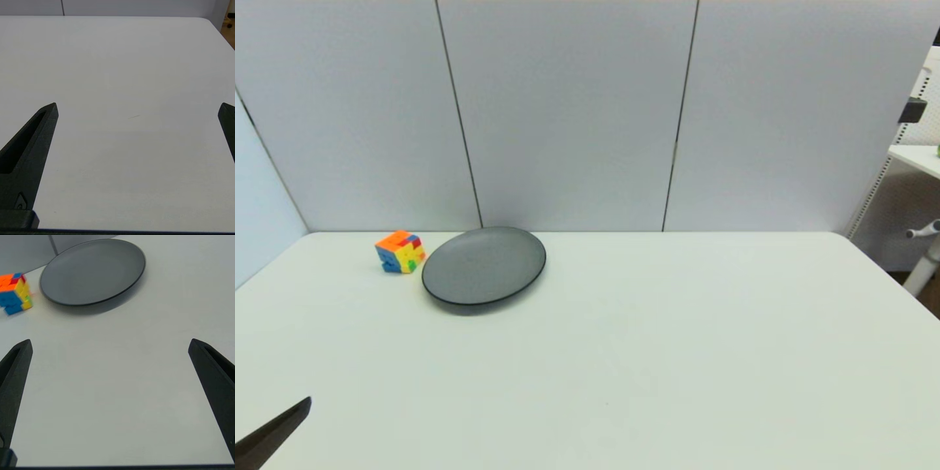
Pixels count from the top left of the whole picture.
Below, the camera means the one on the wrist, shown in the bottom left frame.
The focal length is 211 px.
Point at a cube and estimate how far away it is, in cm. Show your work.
Location: (12, 293)
Endpoints: (4, 274), (17, 312)
Size in the image = sqrt((17 - 4)**2 + (312 - 274)**2) = 40 px
True size ~ 7.9 cm
Depth = focal length * true size / size in the image = 211 * 7.9 / 40 = 41.7 cm
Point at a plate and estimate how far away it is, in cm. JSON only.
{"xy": [92, 271], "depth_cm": 45.7}
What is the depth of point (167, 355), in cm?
30.8
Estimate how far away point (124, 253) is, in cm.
45.8
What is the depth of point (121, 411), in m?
0.275
